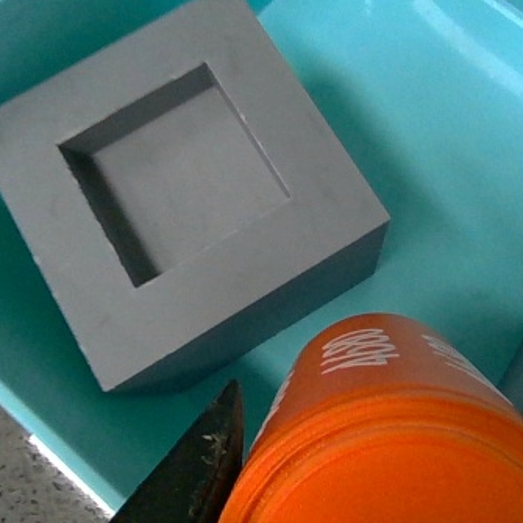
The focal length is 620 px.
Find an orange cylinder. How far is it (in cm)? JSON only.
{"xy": [398, 501], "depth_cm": 6.9}
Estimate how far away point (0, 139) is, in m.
0.18
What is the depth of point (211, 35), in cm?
18.7
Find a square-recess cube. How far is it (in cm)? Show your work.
Location: (192, 209)
Opposite edges: (44, 272), (322, 118)
Size in pixels = √((322 - 44)² + (272 - 118)²) = 318 px
True size ≈ 8.9 cm
Distance = focal length · true size / size in pixels = 620 · 8.9 / 318 = 17.4 cm
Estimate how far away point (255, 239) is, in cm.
17.2
